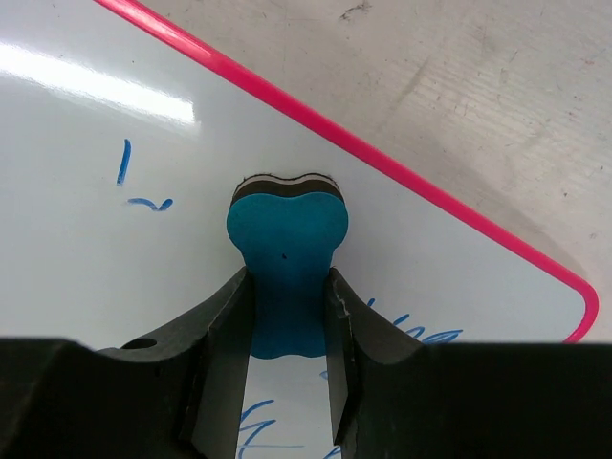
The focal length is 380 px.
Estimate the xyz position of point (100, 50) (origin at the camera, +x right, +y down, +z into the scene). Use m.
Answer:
(-0.097, -0.087, 0.174)

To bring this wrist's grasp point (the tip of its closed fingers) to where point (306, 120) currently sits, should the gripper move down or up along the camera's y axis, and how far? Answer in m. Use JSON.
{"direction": "up", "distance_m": 0.078}

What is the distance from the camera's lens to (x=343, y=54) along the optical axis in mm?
187

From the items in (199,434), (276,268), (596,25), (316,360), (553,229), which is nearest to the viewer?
(199,434)

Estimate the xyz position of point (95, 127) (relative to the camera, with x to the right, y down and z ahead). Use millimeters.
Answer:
(-114, -58, 201)

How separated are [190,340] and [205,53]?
0.182m

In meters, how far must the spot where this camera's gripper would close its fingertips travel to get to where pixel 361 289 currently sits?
0.080

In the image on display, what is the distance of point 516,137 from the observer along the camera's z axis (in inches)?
6.90

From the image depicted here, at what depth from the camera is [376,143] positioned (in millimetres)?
194

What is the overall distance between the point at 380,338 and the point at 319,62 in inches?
6.21

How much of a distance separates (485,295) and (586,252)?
2.00 inches

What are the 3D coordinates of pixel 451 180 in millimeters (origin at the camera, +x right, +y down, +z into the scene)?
(73, -28, 188)

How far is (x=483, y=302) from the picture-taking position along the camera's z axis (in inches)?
7.86

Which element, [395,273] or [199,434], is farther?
[395,273]

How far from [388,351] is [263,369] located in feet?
0.650

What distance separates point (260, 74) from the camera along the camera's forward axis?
20.2 centimetres

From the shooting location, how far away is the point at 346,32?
0.606ft

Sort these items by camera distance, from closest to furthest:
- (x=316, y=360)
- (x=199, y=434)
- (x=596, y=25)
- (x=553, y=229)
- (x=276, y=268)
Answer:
(x=199, y=434), (x=276, y=268), (x=596, y=25), (x=553, y=229), (x=316, y=360)

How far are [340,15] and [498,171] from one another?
109mm

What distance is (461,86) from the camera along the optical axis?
17.6cm

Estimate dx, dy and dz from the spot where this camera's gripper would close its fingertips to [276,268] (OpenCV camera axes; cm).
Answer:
(-0.4, -0.5, -1.7)

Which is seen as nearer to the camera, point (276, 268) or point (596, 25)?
point (276, 268)

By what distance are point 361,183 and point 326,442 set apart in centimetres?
17.8

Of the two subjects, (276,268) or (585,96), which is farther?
(585,96)

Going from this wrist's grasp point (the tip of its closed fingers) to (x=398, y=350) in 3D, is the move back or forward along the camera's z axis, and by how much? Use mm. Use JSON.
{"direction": "back", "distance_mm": 78}

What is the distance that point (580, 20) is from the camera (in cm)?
15.7

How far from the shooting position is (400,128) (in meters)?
0.189
